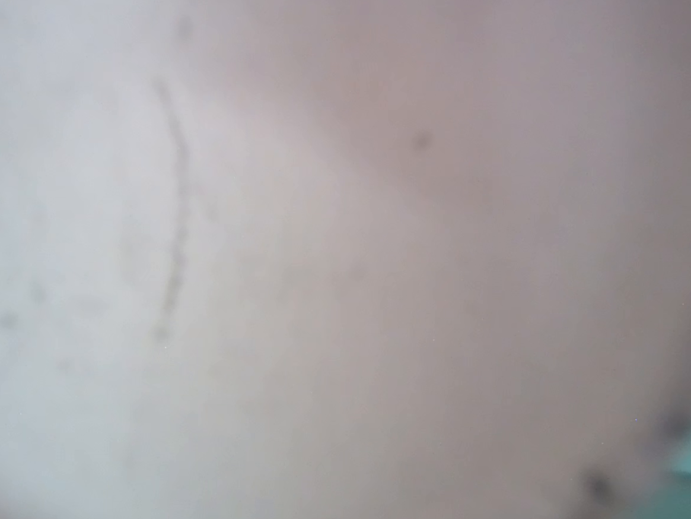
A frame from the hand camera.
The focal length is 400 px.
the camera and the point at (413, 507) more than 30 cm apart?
No
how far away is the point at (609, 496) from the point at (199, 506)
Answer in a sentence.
That's roughly 11.8 cm.
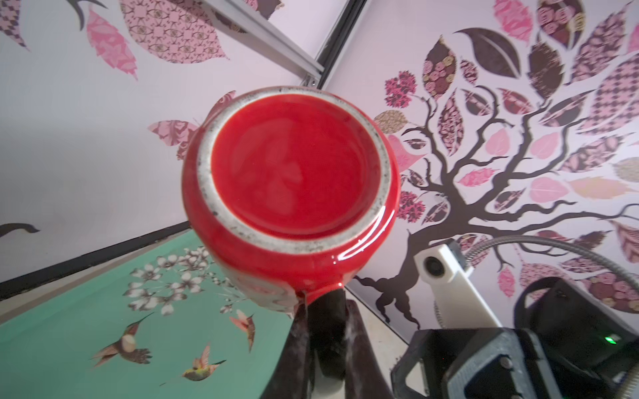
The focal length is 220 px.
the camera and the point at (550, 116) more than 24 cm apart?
Yes
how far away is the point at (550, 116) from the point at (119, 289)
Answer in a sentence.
That's roughly 86.6 cm.
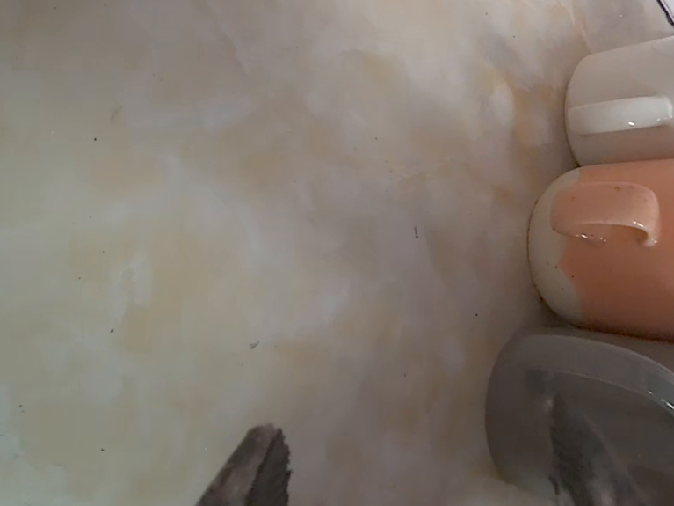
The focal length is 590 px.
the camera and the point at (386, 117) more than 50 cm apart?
No
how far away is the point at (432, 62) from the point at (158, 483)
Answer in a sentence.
That's roughly 19.6 cm.
